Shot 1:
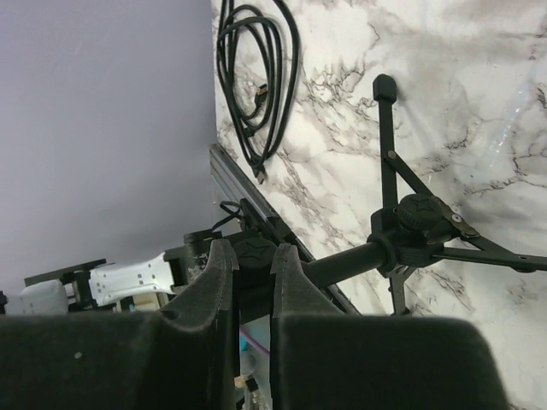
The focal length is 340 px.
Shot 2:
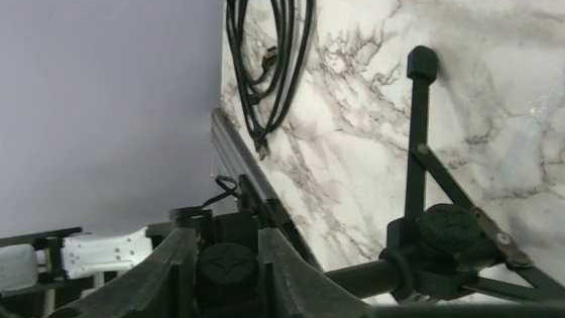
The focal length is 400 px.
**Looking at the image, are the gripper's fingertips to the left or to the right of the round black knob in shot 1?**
Left.

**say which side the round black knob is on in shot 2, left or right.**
Right.

